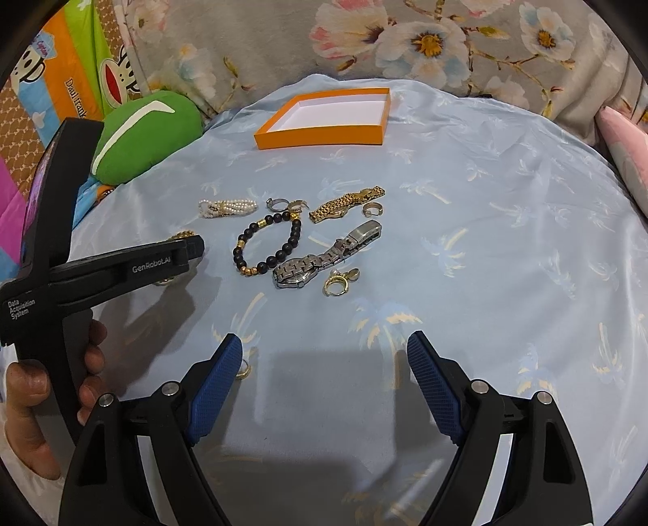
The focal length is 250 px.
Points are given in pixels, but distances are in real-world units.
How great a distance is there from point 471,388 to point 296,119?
0.508 metres

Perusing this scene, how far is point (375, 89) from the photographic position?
1.316 feet

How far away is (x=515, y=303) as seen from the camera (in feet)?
0.429

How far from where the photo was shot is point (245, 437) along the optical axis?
0.103 meters

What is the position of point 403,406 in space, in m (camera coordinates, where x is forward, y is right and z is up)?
(0.106, 0.038, -0.066)

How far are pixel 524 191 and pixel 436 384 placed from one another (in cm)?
25.9

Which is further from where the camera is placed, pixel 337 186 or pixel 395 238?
pixel 337 186

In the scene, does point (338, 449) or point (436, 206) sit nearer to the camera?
point (338, 449)

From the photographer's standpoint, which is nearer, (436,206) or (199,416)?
(199,416)

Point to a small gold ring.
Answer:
[245, 372]

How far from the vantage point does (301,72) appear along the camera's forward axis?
0.461 m

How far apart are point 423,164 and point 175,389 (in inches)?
12.33

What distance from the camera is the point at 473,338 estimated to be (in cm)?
12.3

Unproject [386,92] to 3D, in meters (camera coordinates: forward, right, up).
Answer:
(0.400, 0.122, 0.361)

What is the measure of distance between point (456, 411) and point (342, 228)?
0.164 m

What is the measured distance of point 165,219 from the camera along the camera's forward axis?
264 millimetres

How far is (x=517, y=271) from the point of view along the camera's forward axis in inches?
5.77

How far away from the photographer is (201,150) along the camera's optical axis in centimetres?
42.6
